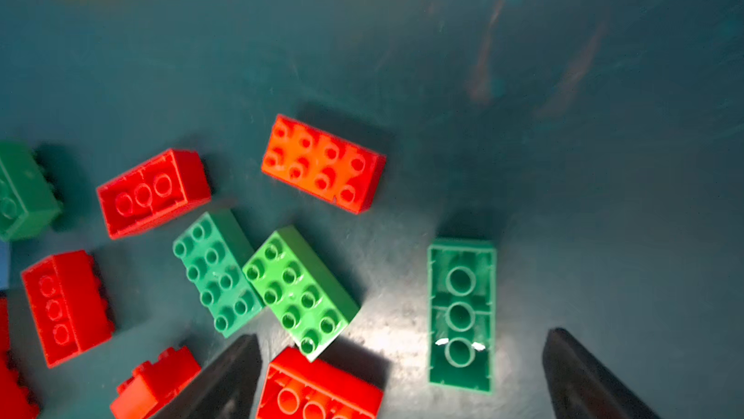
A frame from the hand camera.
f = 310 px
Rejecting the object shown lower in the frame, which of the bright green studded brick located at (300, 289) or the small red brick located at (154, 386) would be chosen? The bright green studded brick
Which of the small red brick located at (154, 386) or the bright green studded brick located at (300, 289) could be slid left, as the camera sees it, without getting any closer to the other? The small red brick
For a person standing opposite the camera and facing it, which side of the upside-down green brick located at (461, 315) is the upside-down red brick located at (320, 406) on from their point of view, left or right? Right
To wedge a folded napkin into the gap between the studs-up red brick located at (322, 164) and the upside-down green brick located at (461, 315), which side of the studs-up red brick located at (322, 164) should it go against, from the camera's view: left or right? Right
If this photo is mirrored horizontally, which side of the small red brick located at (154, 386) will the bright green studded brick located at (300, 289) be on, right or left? Left
